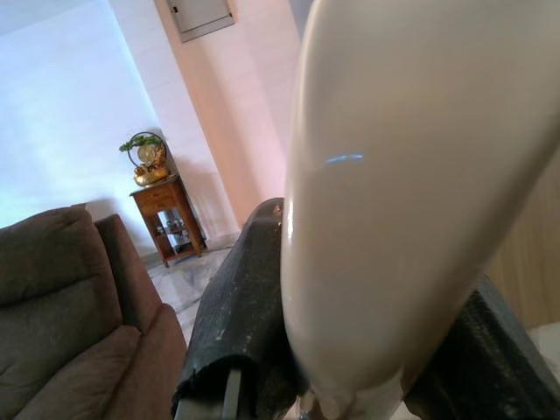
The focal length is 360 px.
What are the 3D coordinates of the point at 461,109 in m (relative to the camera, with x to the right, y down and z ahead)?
(0.032, -0.017, 0.061)

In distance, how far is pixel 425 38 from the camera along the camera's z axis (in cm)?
5.4

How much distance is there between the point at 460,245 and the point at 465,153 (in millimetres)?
17

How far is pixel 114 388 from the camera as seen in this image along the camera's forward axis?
0.871m

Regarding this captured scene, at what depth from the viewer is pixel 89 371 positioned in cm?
87.5

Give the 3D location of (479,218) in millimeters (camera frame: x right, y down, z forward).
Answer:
(37, 2, 65)

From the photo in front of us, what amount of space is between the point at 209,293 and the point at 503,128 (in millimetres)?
62

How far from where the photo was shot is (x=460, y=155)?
0.207 ft

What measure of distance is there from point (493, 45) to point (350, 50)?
2.2 cm

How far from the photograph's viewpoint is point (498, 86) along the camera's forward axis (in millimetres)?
59

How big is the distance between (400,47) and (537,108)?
0.096 ft

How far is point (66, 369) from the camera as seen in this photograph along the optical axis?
2.957 ft

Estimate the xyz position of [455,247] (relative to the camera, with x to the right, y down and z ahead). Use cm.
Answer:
(3.2, 0.7, 6.4)

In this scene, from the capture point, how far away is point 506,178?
0.215 ft

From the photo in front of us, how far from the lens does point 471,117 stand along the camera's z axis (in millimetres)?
62

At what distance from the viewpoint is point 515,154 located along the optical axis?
6.5cm
